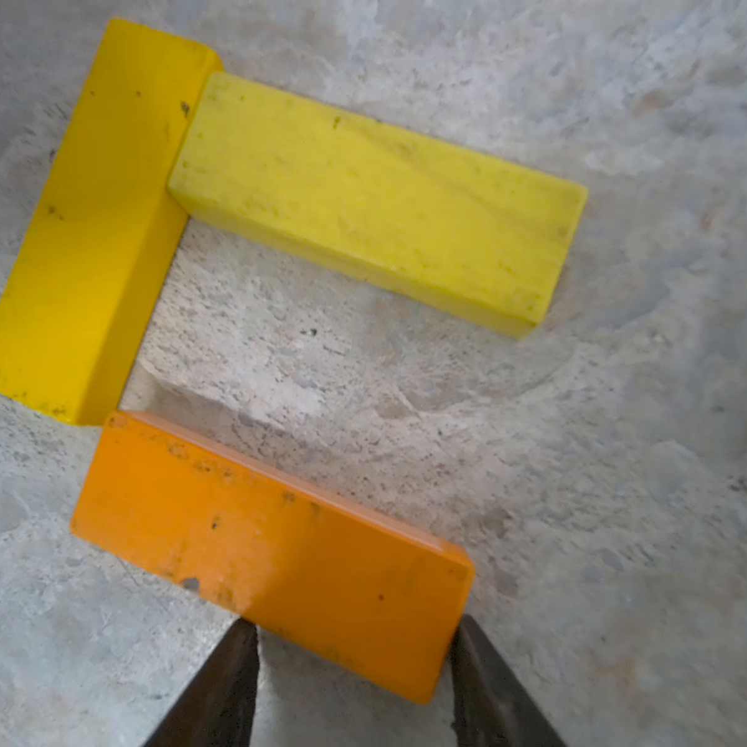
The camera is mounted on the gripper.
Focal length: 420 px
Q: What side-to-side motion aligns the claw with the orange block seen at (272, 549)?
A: 0.016 m to the left
